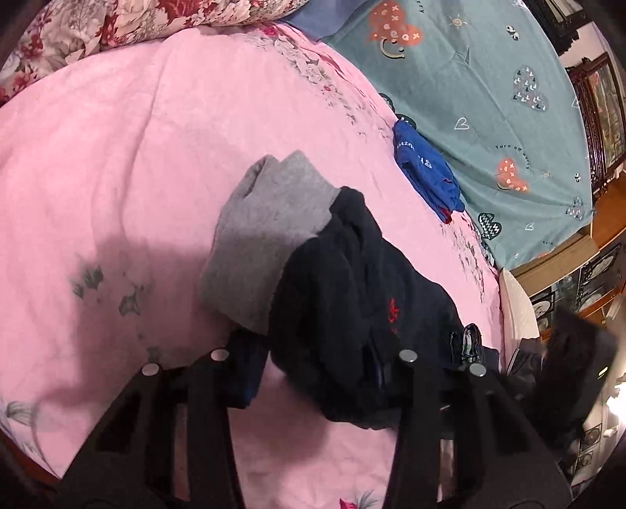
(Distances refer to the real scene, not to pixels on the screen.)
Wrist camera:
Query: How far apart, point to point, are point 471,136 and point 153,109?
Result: 766 millimeters
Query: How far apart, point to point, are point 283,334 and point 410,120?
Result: 684 millimeters
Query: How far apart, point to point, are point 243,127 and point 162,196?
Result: 107 millimeters
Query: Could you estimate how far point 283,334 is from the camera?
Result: 90 millimeters
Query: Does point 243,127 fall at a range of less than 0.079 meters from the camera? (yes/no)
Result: No
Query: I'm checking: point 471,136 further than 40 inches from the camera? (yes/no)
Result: No
